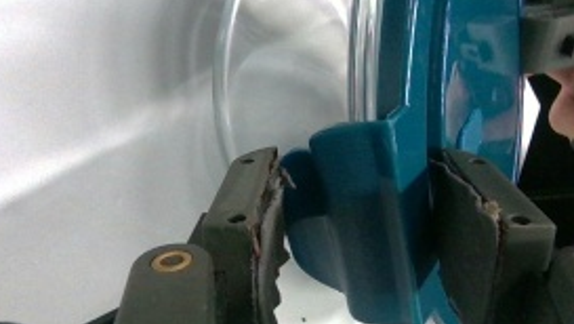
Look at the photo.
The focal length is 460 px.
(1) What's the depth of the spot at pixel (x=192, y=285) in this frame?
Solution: The spot at pixel (x=192, y=285) sits about 0.064 m away.
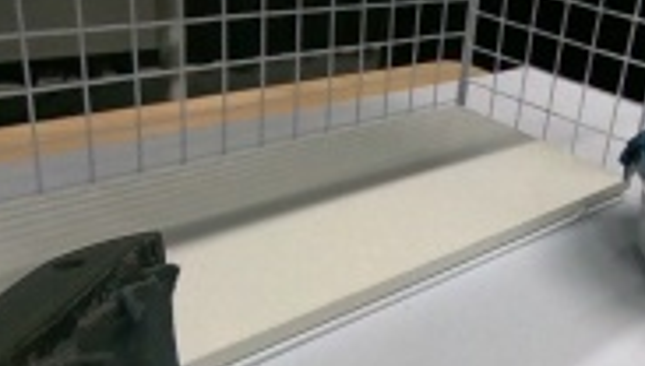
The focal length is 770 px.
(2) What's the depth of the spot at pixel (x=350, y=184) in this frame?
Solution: The spot at pixel (x=350, y=184) sits about 0.443 m away.
